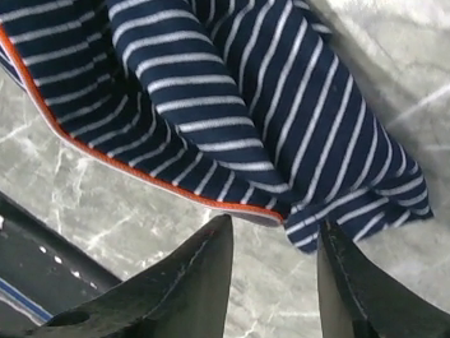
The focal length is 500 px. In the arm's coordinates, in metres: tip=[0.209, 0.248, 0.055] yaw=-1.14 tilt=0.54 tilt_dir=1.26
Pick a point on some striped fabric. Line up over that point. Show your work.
Striped fabric: pixel (157, 40)
Spot straight below the gripper: (298, 195)
Gap right in the image ≈ -0.041 m
Gap up in the image ≈ 0.050 m
Image right, in the arm's axes = (cos(yaw), sin(yaw)) = (cos(-1.14), sin(-1.14)) = (0.418, -0.909)
Image up, in the arm's axes = (-sin(yaw), cos(yaw)) = (0.909, 0.418)
Move = gap right × image right + gap up × image up = -0.041 × (0.418, -0.909) + 0.050 × (0.909, 0.418) = (0.028, 0.058) m
Target = tip + move = (0.209, 0.248) + (0.028, 0.058) = (0.237, 0.306) m
Length of the move = √(0.028² + 0.058²) = 0.064 m
Lined up before moving (within 0.02 m)? 0.064 ≥ 0.02, so no
